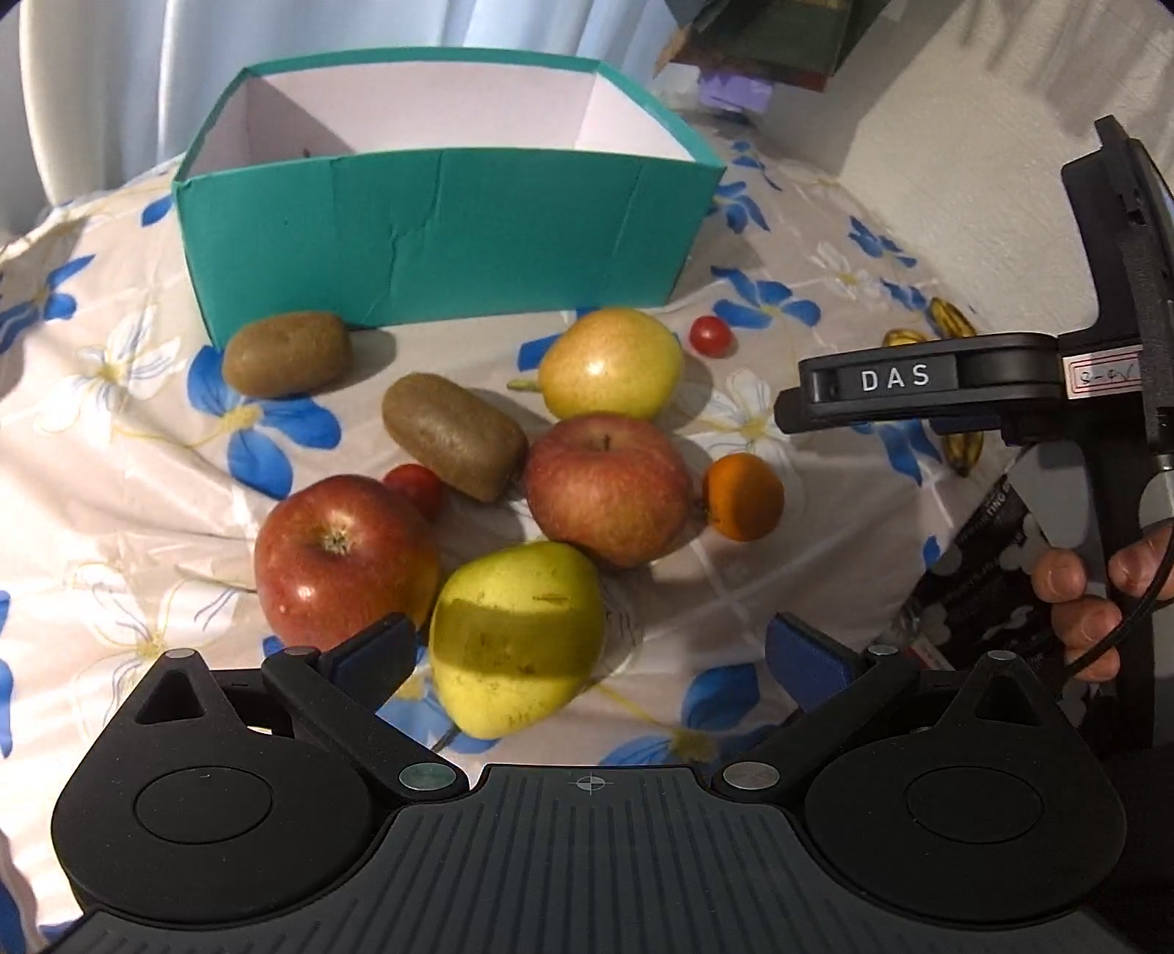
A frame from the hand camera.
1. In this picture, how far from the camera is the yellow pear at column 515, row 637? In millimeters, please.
164 mm
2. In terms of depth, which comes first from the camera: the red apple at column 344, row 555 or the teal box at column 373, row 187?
the red apple
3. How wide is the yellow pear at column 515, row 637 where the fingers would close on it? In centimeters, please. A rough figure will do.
6 cm
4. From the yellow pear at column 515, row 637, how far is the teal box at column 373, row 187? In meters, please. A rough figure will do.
0.19 m
